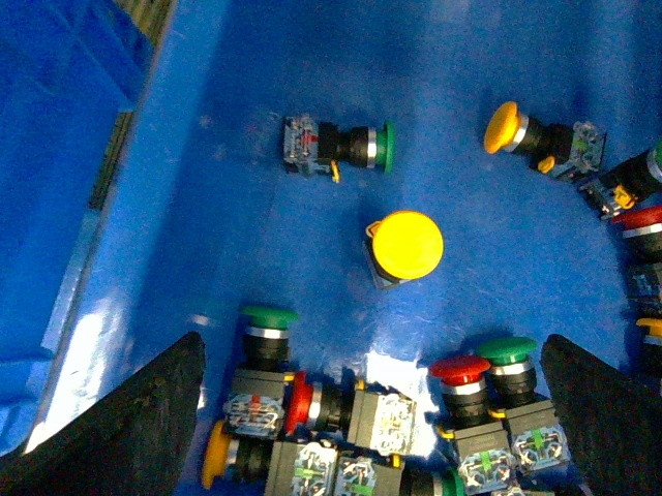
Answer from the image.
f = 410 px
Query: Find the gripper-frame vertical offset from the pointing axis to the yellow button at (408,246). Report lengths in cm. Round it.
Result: 3 down
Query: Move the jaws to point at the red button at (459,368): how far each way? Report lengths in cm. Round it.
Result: 7 to the right; 11 down
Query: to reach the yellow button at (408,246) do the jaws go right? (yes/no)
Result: Yes
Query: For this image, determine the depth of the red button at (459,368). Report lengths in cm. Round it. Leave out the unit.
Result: 24
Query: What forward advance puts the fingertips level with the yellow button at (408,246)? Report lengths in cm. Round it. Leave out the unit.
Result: 11
